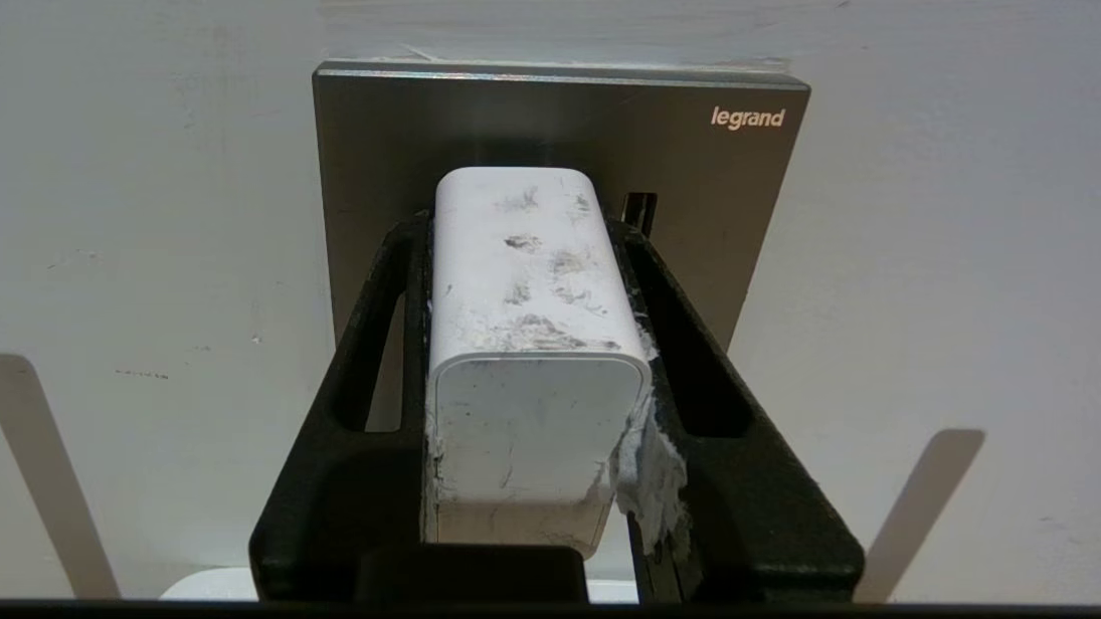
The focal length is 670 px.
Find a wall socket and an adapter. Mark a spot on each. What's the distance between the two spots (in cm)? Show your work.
Wall socket: at (698, 168), depth ≈ 12.1 cm
Adapter: at (530, 349), depth ≈ 8.3 cm
Offset across the image ≈ 4.5 cm
Depth offset = 12.1 - 8.3 = 3.8 cm
Total distance = sqrt(offset across the image^2 + depth offset^2) = sqrt(4.5^2 + 3.8^2) = 5.9 cm
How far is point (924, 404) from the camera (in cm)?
15.9
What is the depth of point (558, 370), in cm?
8.4
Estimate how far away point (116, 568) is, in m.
0.202
